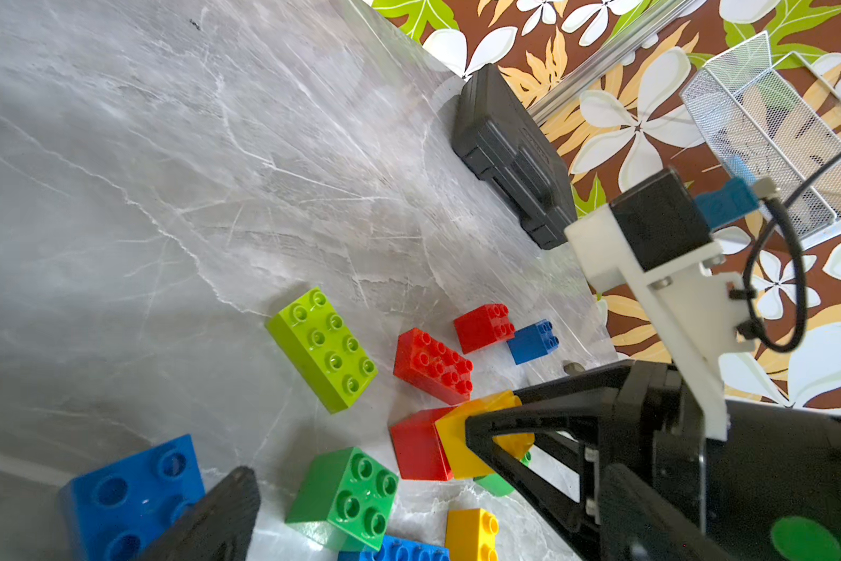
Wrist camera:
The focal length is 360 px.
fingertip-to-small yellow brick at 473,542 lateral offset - 28 mm right
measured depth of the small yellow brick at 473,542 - 221 mm
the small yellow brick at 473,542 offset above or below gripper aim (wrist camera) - 144 mm down
